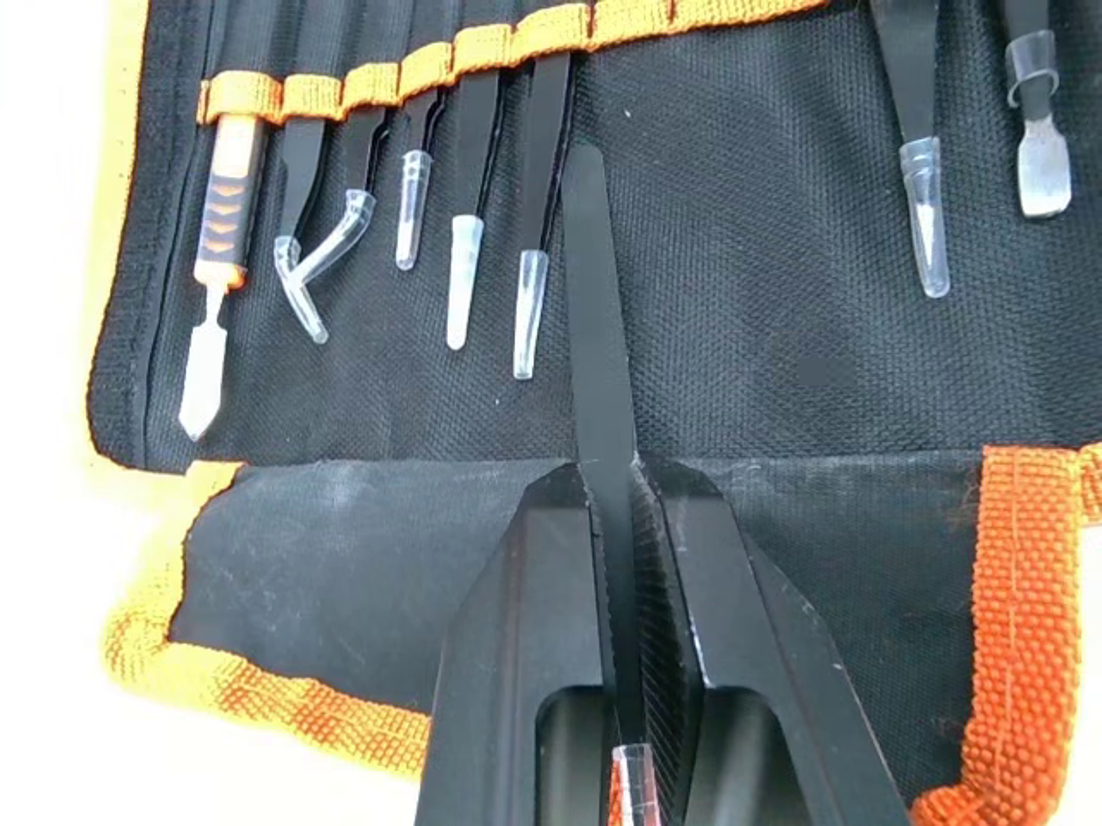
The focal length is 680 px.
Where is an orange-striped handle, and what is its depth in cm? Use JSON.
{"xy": [238, 145], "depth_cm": 15.3}
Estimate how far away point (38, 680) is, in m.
0.136
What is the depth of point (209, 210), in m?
0.150
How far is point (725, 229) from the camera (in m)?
0.117
